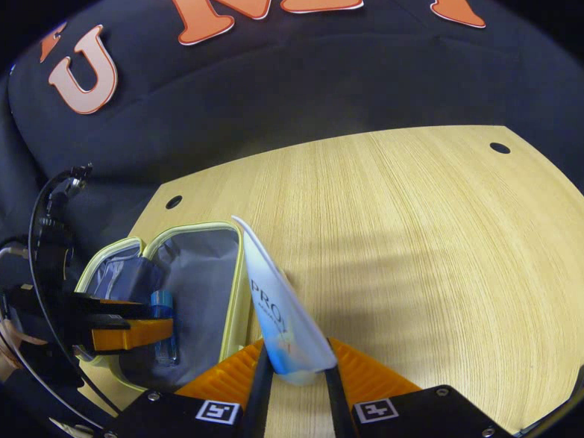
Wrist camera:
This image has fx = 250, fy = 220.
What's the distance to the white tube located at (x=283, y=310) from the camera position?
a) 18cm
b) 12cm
b
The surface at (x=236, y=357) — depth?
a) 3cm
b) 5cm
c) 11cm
c
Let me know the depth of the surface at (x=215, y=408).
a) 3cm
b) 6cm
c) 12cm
b
